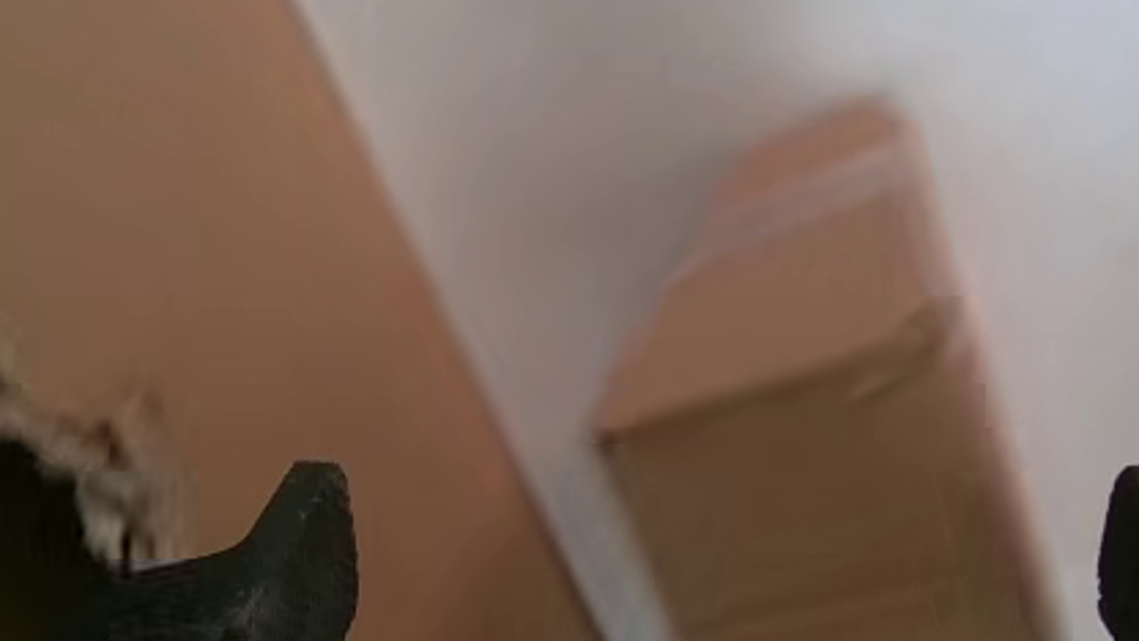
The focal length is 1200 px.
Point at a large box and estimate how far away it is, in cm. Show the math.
Location: (798, 434)
Opposite edges: (682, 635), (1024, 536)
Size in the image = sqrt((1024 - 682)^2 + (635 - 536)^2) = 356 px
True size ≈ 4.6 cm
Depth = focal length * true size / size in the image = 1200 * 4.6 / 356 = 15.5 cm
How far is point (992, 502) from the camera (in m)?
0.146
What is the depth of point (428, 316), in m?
0.399
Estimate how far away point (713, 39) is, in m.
0.359
